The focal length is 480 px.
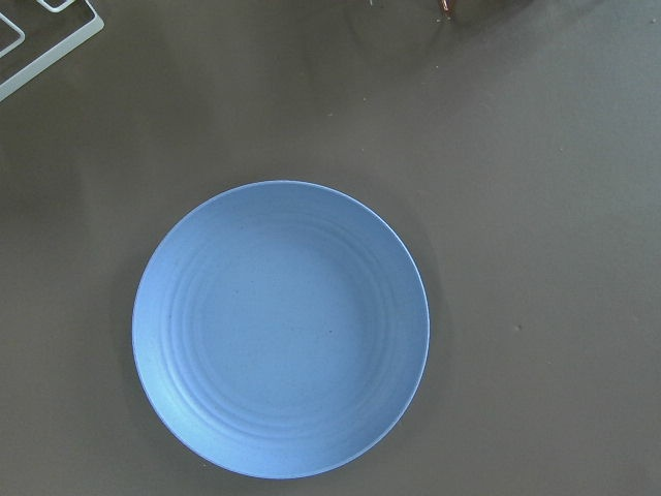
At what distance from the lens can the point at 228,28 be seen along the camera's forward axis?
0.412 meters

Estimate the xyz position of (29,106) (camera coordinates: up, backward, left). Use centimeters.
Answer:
(12.1, -40.2, 25.4)

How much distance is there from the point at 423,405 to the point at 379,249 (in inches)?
5.24

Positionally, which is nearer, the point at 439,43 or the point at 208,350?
the point at 208,350

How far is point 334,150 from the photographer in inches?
16.03

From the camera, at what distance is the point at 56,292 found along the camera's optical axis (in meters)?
0.391

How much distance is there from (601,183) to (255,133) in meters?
0.299

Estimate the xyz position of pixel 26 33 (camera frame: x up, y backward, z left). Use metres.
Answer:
(0.184, -0.406, 0.259)

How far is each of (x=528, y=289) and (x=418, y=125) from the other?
16.7cm

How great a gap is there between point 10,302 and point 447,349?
36.0 cm

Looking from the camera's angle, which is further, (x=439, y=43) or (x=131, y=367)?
(x=439, y=43)

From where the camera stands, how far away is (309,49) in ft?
1.354

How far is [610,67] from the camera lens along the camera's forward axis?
1.373ft

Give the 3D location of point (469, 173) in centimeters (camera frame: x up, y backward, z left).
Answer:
(6.6, -40.8, -11.8)

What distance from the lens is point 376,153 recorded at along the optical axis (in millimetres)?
408

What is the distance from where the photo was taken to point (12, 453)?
37.9cm

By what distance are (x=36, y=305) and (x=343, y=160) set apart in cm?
27.9

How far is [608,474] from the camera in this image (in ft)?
1.283

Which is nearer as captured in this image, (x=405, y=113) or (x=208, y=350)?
(x=208, y=350)

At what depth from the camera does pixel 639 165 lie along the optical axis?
413mm

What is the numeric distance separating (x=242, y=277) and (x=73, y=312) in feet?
0.460
